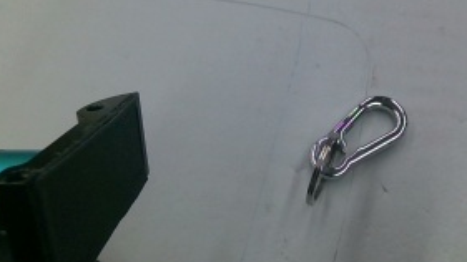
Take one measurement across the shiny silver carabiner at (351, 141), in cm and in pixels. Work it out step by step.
Actual span ≈ 5.1 cm
Opposite edges: (313, 171), (400, 105)
Span in the image = √((400 − 313)² + (171 − 105)²) = 109 px
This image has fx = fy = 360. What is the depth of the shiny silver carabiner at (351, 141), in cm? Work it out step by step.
Distance = focal length × actual span / span in the image = 360 × 5.1 / 109 = 16.8 cm
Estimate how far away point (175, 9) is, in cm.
20.2
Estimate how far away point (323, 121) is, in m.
0.17
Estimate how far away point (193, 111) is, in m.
0.17
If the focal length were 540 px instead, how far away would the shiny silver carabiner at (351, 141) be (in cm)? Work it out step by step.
Distance = focal length × actual span / span in the image = 540 × 5.1 / 109 = 25.3 cm
